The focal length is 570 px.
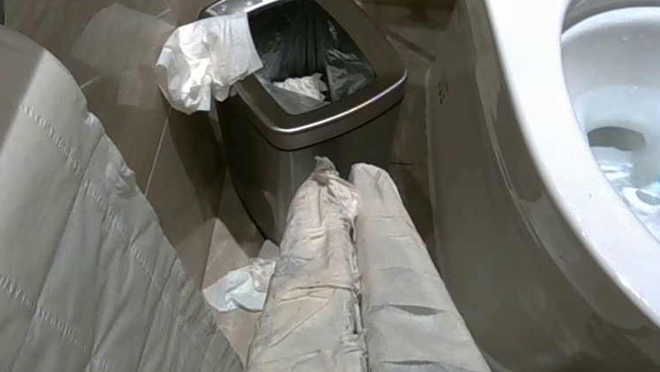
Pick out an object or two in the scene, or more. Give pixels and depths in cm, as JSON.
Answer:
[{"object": "steel bin", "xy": [311, 112], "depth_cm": 59.6}]

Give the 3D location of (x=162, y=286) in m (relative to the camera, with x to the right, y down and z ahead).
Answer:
(-0.093, 0.056, 0.305)

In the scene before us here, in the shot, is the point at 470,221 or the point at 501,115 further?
the point at 470,221

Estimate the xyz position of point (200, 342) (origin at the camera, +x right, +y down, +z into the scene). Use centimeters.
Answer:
(-9.1, 11.1, 38.8)

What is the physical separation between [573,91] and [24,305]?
589mm

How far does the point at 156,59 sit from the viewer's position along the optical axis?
0.559m

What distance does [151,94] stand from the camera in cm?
55.8

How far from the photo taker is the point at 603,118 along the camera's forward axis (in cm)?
66.5

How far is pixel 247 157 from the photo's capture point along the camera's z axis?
67.5cm

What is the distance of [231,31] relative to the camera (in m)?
0.604

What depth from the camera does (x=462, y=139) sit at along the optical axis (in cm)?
82.1

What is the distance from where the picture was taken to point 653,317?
35.6 centimetres

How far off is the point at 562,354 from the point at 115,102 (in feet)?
1.902

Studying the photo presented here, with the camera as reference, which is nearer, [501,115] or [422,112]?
[501,115]

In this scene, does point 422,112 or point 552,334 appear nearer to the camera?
point 552,334

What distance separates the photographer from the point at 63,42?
14.79 inches

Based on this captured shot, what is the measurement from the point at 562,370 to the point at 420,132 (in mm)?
449

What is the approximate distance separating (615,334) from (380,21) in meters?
0.853
